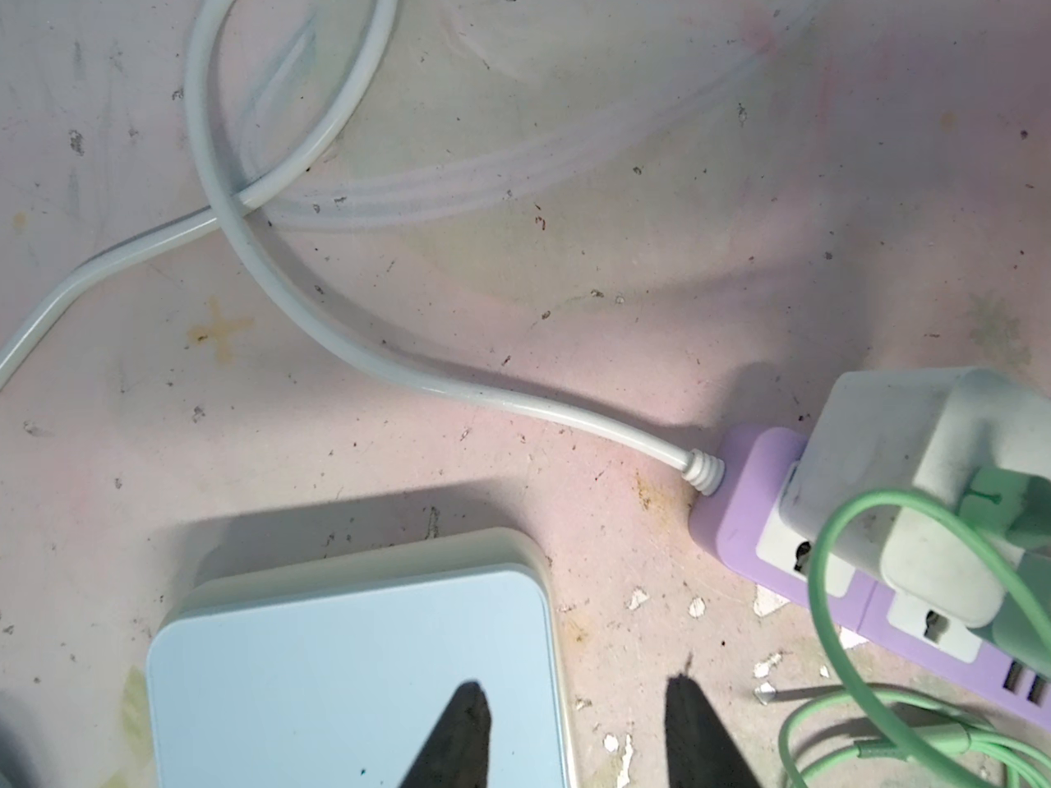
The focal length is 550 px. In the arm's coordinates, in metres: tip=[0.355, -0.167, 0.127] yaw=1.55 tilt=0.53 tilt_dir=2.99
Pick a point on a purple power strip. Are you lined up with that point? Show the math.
Purple power strip: at (735, 479)
Where the gripper would land: (552, 534)
Error right in the image ≈ 0.062 m
Error up in the image ≈ 0.022 m
Image right, in the arm's axes = (cos(yaw), sin(yaw)) = (cos(1.55), sin(1.55)) = (0.021, 1.000)
Image up, in the arm's axes = (-sin(yaw), cos(yaw)) = (-1.000, 0.021)
Move = error right * image right + error up * image up = 0.062 * (0.021, 1.000) + 0.022 * (-1.000, 0.021) = (-0.021, 0.062) m
Goal = tip + move = (0.355, -0.167) + (-0.021, 0.062) = (0.334, -0.105) m
Length of the move = sqrt((-0.021)^2 + 0.062^2) = 0.065 m
Lined up (within 0.02 m)? 0.065 >= 0.02, so no
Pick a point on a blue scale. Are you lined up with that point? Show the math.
Blue scale: at (349, 698)
Where the gripper would land: (552, 534)
Error right in the image ≈ -0.064 m
Error up in the image ≈ -0.040 m
Image right, in the arm's axes = (cos(yaw), sin(yaw)) = (cos(1.55), sin(1.55)) = (0.021, 1.000)
Image up, in the arm's axes = (-sin(yaw), cos(yaw)) = (-1.000, 0.021)
Move = error right * image right + error up * image up = -0.064 * (0.021, 1.000) + (-0.040) * (-1.000, 0.021) = (0.039, -0.065) m
Goal = tip + move = (0.355, -0.167) + (0.039, -0.065) = (0.394, -0.232) m
Length of the move = sqrt(0.039^2 + (-0.065)^2) = 0.076 m
Lined up (within 0.02 m)? 0.076 >= 0.02, so no
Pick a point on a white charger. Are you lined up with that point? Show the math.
White charger: at (913, 460)
Where the gripper would land: (552, 534)
Error right in the image ≈ 0.084 m
Error up in the image ≈ 0.033 m
Image right, in the arm's axes = (cos(yaw), sin(yaw)) = (cos(1.55), sin(1.55)) = (0.021, 1.000)
Image up, in the arm's axes = (-sin(yaw), cos(yaw)) = (-1.000, 0.021)
Move = error right * image right + error up * image up = 0.084 * (0.021, 1.000) + 0.033 * (-1.000, 0.021) = (-0.031, 0.085) m
Goal = tip + move = (0.355, -0.167) + (-0.031, 0.085) = (0.324, -0.082) m
Length of the move = sqrt((-0.031)^2 + 0.085^2) = 0.090 m
Lined up (within 0.02 m)? 0.090 >= 0.02, so no
